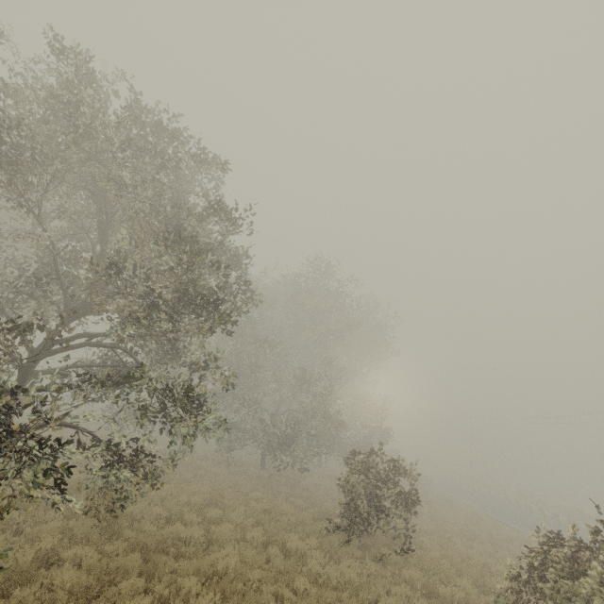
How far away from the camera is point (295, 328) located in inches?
949

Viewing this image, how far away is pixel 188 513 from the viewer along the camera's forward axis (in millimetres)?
10484

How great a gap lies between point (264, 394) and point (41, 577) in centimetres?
1507

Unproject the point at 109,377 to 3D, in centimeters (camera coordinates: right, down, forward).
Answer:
(-451, 176, 710)

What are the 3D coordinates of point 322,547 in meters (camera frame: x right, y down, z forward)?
(0.70, 8.43, 10.35)

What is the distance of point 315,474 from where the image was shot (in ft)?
81.8

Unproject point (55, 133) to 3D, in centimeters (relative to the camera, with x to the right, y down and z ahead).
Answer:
(-601, -410, 735)

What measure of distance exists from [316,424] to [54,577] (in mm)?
15254

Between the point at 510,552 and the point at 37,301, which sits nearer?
the point at 37,301

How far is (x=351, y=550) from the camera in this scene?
1015 centimetres

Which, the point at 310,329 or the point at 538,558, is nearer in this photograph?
the point at 538,558

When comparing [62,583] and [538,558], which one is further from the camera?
[538,558]

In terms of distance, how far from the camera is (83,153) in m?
8.26

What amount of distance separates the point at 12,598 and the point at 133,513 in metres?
4.90

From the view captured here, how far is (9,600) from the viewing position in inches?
207

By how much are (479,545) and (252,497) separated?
1081cm

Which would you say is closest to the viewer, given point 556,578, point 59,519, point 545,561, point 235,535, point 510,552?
point 556,578

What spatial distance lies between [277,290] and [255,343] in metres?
6.28

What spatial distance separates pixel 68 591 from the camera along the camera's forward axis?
5.45m

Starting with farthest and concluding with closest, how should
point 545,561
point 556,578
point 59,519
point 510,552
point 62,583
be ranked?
point 510,552, point 59,519, point 545,561, point 556,578, point 62,583

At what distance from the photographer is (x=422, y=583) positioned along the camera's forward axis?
29.4 ft

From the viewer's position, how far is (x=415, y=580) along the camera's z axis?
887cm
